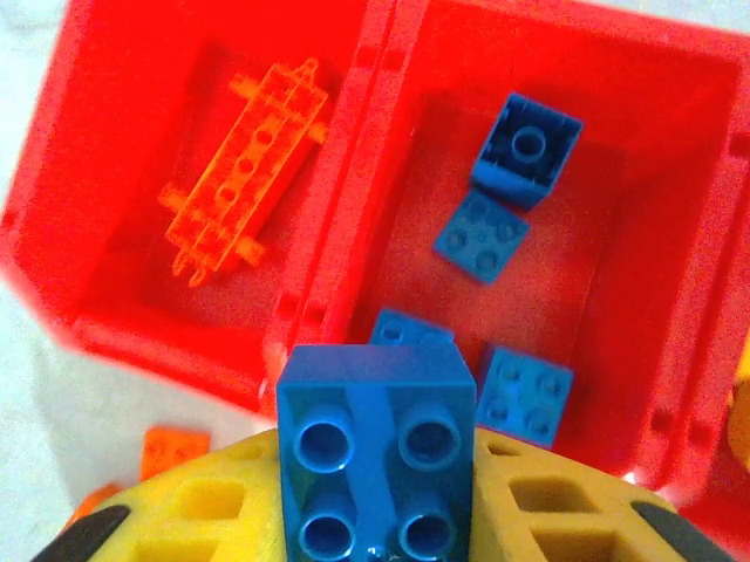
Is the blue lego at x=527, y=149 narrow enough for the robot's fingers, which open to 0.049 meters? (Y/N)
Y
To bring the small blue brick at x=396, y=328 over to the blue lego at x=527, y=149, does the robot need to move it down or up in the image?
Up
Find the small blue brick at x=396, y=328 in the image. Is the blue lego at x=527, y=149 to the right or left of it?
Right
